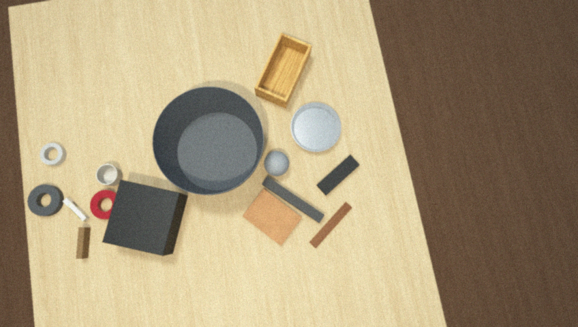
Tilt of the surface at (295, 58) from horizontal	0 degrees
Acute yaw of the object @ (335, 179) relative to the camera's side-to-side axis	42 degrees
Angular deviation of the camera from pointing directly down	9 degrees
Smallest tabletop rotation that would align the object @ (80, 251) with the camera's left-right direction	90 degrees
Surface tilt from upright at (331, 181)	90 degrees
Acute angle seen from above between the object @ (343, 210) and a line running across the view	47 degrees
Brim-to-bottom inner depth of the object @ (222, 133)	5 in
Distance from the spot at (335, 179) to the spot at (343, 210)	3 in
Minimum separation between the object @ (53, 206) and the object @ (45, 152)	2 in
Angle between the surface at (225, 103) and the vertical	11 degrees
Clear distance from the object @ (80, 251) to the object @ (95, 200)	1 in
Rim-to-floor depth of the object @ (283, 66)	2 in
